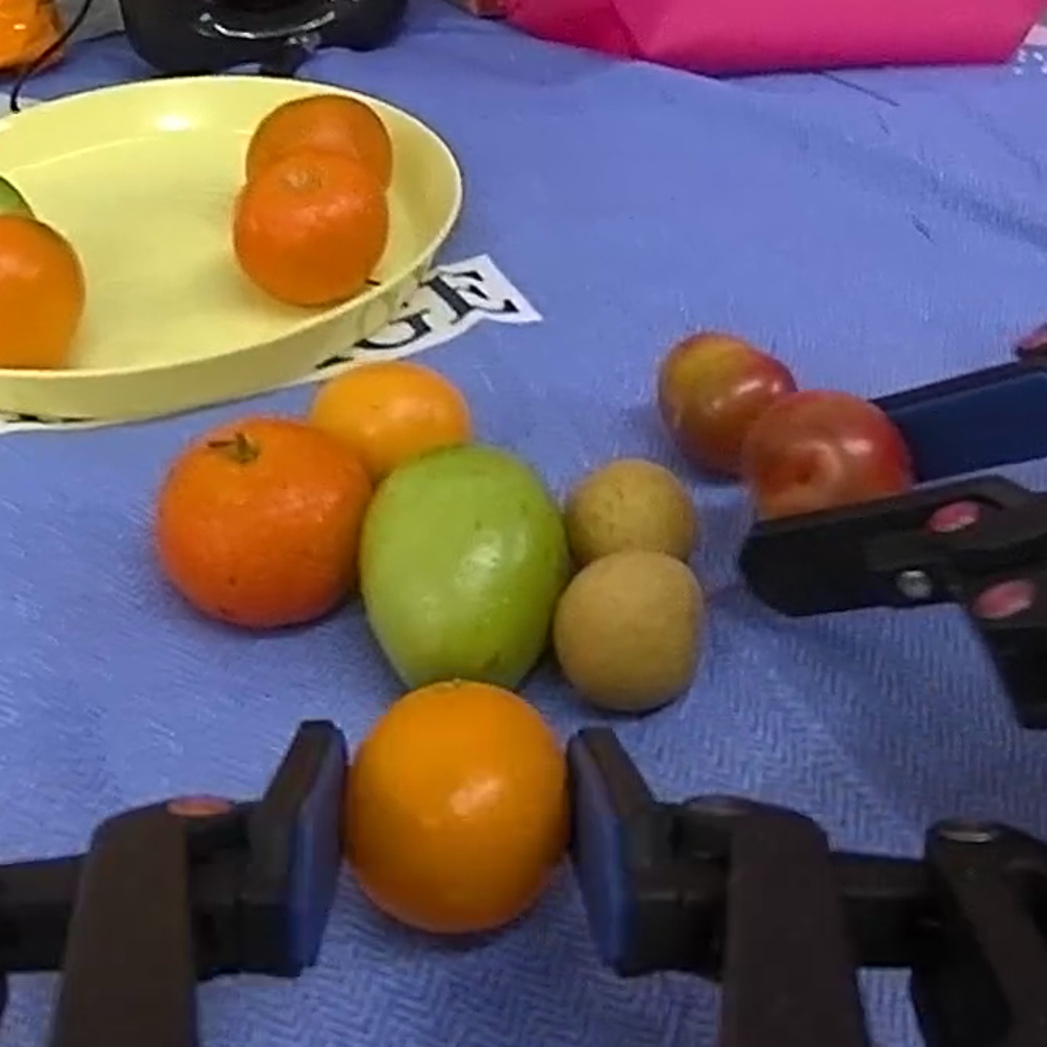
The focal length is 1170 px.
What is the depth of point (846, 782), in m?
0.179
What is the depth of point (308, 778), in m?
0.128
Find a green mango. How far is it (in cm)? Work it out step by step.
Position in the image: (464, 558)
Opposite edges: (360, 568), (569, 562)
Size in the image = √((569 − 360)² + (568 − 562)²) = 209 px
Physical size ≈ 3.5 cm
Distance = focal length × physical size / size in the image = 1170 × 3.5 / 209 = 19.6 cm
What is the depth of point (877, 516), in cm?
17.5
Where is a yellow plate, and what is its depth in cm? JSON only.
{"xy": [133, 363], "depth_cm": 28.1}
